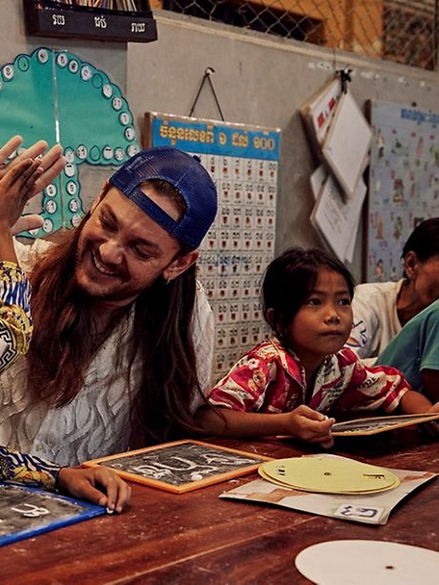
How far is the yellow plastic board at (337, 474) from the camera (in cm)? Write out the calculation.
Endpoints: (257, 472), (399, 478)
Physical size ~ 25.2 cm
Size in pixels = sqrt((399 - 257)**2 + (478 - 472)**2) = 142 px
Focal length ~ 830 px
Depth = focal length * physical size / size in pixels = 830 * 25.2 / 142 = 147.3 cm
